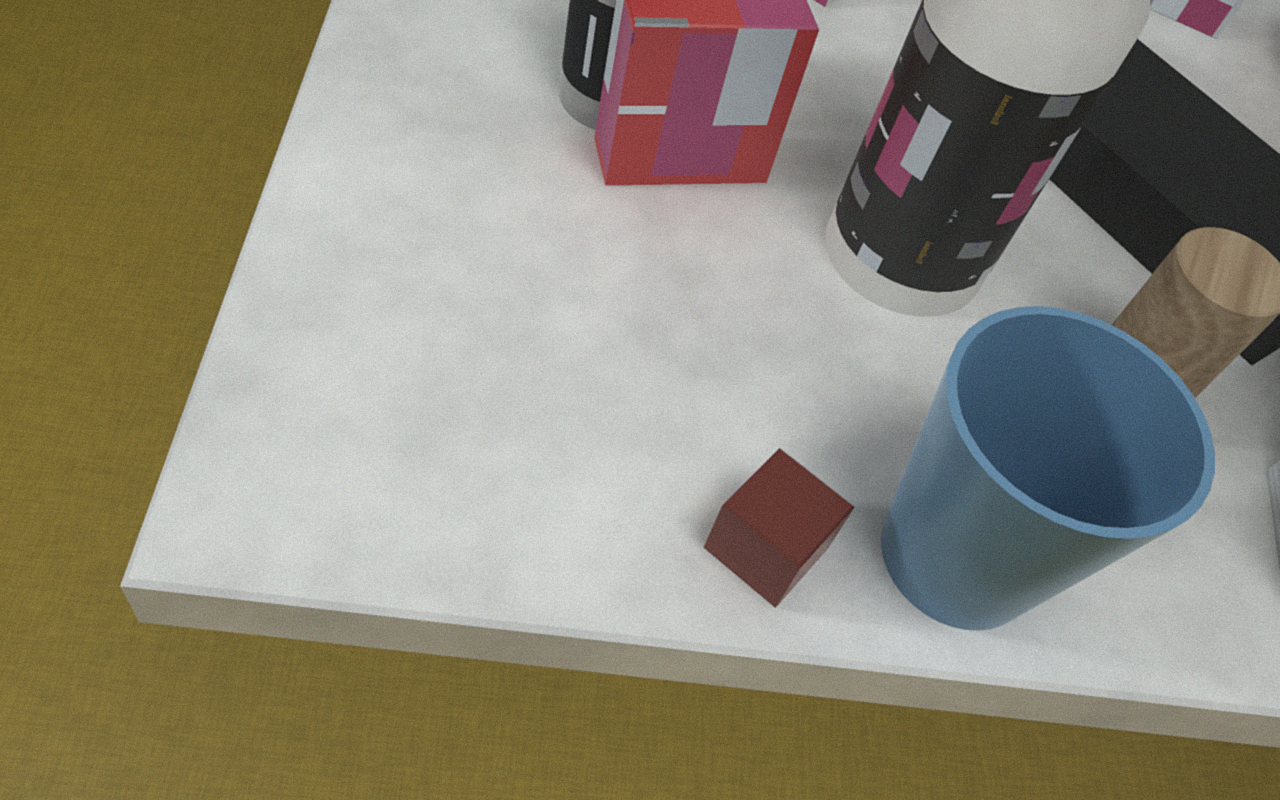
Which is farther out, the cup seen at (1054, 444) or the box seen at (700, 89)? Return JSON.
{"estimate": "box"}

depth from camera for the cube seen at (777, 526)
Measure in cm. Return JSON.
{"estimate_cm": 33.0}

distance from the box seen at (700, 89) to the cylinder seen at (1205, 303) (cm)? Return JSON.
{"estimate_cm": 19.1}

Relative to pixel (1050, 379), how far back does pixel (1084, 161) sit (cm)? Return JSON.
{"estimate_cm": 13.3}

